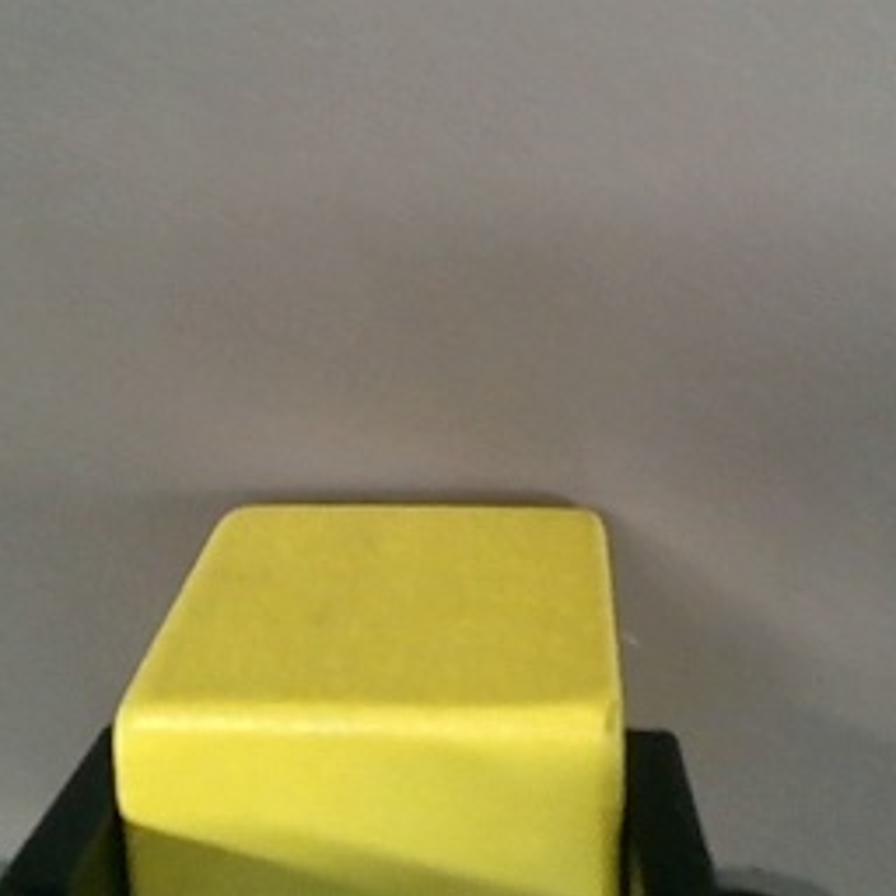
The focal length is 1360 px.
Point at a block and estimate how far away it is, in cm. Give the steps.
Position in the image: (369, 852)
Endpoints: (124, 813), (617, 813)
Apparent span = 617 − 124 = 493 px
Actual span ≈ 4.8 cm
Depth = focal length × actual span ÷ apparent span = 1360 × 4.8 ÷ 493 = 13.2 cm
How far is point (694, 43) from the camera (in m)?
0.16
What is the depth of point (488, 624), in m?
0.15
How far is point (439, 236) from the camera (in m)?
0.17
